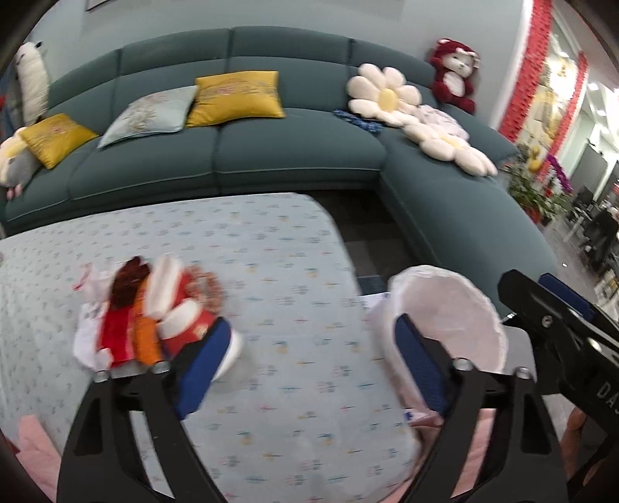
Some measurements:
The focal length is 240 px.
Input: Which of these is closer to the viewer: the table @ <271, 248> or the spot at <496, 307>?
Output: the table @ <271, 248>
Input: Give me the depth of the spot at <142, 179>. I need it in cm.
Output: 69.2 centimeters
Input: Checking: how far is the spot at <172, 107> from my camera right now (cm)?
Output: 76.0 centimeters
